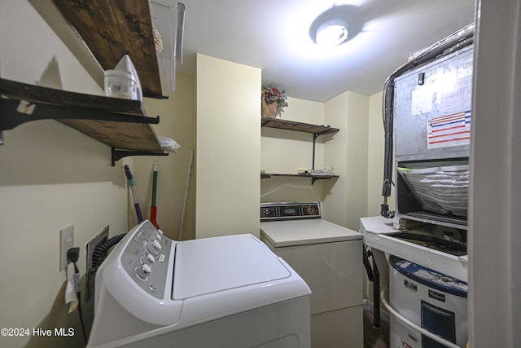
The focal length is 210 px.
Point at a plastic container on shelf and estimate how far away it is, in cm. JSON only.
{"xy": [120, 85], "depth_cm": 66.5}
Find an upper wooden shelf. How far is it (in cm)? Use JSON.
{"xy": [297, 126], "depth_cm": 214.5}
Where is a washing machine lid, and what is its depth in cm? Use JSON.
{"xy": [224, 266], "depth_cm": 95.8}
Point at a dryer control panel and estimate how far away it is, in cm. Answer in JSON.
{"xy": [147, 258], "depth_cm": 85.3}
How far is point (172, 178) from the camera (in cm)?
184.3
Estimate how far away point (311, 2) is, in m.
1.11
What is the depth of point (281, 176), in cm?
219.1
